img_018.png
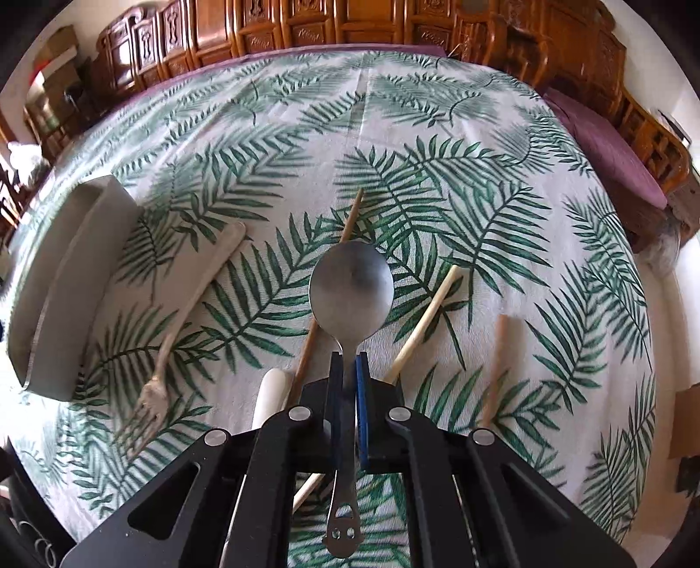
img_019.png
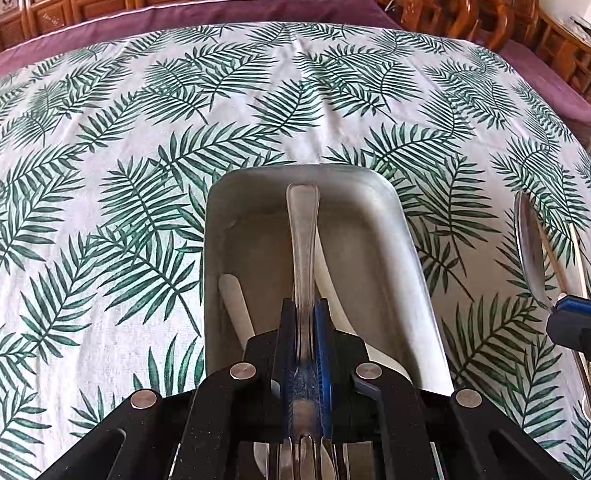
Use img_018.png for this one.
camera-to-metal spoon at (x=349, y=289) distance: 132 mm.
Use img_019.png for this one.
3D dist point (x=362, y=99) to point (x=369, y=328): 271 mm.
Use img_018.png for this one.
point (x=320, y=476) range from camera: 109 mm.
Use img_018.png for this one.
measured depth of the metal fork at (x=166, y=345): 142 mm.
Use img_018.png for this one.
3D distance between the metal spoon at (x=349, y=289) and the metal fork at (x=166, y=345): 123 mm.
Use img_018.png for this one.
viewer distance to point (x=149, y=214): 194 mm.
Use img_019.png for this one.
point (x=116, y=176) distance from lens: 261 mm.
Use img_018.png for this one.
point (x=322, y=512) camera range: 103 mm.
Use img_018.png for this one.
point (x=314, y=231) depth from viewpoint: 170 mm.
